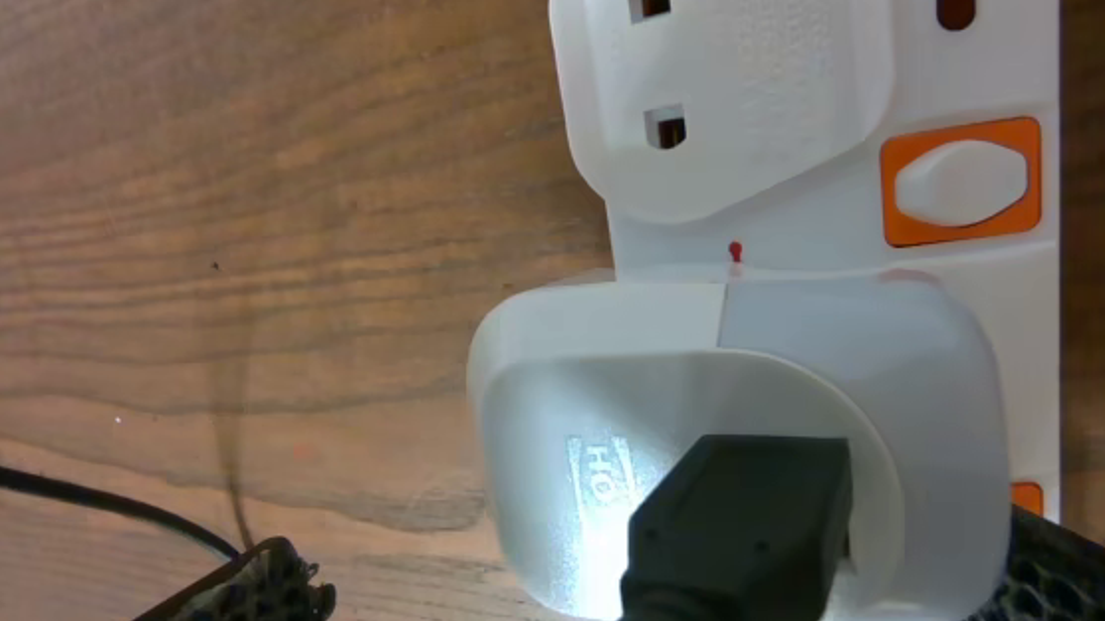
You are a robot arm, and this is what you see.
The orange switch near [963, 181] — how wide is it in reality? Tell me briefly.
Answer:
About 2.0cm across.
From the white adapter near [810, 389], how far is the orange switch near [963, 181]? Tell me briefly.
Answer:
Estimated: 4.2cm.
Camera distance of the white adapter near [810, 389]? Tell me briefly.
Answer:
About 6.8cm from the camera.
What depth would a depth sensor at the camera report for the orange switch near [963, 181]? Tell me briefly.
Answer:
8.7cm.
